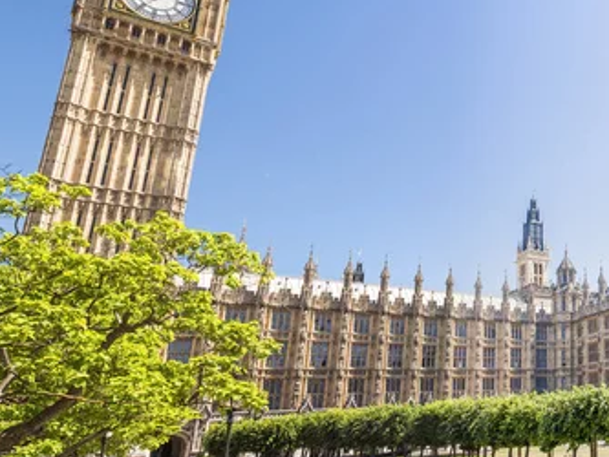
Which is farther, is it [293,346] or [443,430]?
[293,346]

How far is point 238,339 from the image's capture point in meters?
19.6

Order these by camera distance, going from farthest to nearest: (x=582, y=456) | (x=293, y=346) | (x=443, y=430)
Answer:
(x=293, y=346), (x=582, y=456), (x=443, y=430)

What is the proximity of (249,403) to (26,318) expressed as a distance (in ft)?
23.6

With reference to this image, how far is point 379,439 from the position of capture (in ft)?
149

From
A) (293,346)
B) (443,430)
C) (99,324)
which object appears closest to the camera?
(99,324)

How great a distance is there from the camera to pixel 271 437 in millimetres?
52435

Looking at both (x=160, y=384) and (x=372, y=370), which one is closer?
(x=160, y=384)

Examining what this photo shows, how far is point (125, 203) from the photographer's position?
184 ft

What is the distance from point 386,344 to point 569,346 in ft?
79.8

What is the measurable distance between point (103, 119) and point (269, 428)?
31.3 metres

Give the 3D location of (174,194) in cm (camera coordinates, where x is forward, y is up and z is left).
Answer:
(5754, 318, 1188)

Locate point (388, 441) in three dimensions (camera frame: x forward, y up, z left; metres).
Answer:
(44.92, -15.29, -6.11)

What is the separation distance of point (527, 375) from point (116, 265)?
73724mm

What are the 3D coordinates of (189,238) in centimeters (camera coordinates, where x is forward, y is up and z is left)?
(1848, -28, 338)

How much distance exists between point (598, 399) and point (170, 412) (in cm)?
2128

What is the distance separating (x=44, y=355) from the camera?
50.9ft

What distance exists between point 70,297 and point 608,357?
70666 mm

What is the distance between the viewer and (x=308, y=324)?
236 ft

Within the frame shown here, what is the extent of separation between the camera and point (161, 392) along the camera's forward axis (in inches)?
709

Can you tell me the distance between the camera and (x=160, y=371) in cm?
1945

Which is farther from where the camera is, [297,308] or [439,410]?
[297,308]

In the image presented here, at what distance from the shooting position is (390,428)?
4455cm
